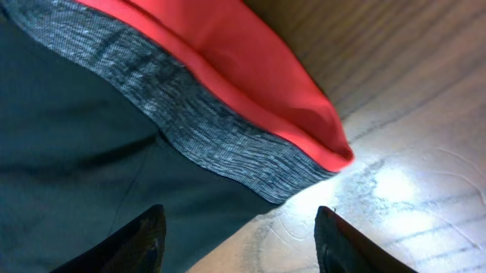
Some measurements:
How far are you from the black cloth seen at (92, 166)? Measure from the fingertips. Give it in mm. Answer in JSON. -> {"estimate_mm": 122}
